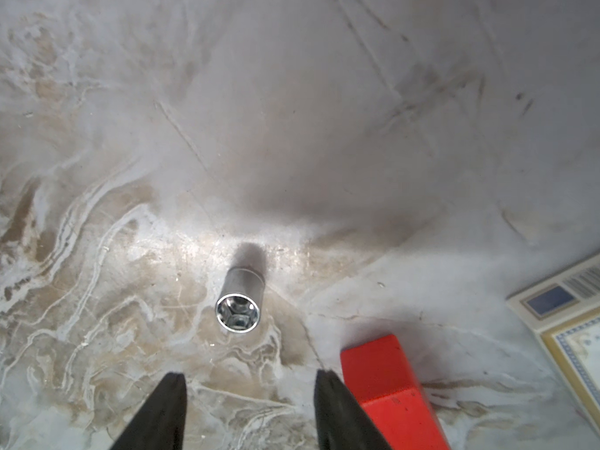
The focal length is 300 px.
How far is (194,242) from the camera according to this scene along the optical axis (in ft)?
0.43

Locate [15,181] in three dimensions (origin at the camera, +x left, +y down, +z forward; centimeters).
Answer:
(13.3, -1.9, 11.7)

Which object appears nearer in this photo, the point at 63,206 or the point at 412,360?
the point at 63,206

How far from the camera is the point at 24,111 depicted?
0.349 ft

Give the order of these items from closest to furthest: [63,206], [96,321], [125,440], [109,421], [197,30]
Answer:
[125,440] < [197,30] < [63,206] < [96,321] < [109,421]

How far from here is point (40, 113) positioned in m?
0.11

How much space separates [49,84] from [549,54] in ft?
0.59

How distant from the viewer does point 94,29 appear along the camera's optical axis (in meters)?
0.10

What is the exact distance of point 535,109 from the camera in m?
0.12

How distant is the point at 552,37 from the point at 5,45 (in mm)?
195

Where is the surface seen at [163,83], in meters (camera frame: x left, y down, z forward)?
(0.053, -0.051, 0.106)

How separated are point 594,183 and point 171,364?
202 millimetres

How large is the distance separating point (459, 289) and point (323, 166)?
79mm

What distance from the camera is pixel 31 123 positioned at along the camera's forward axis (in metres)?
0.11

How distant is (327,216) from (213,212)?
1.95 inches

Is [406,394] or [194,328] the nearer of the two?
[406,394]

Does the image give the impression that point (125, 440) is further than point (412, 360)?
No

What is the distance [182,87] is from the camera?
4.20 inches

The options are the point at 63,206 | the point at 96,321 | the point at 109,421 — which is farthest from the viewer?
the point at 109,421

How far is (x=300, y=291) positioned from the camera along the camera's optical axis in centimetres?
14.2

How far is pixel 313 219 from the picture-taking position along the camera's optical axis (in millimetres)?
129

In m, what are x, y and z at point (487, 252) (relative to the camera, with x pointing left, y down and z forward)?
(-0.075, 0.011, 0.136)
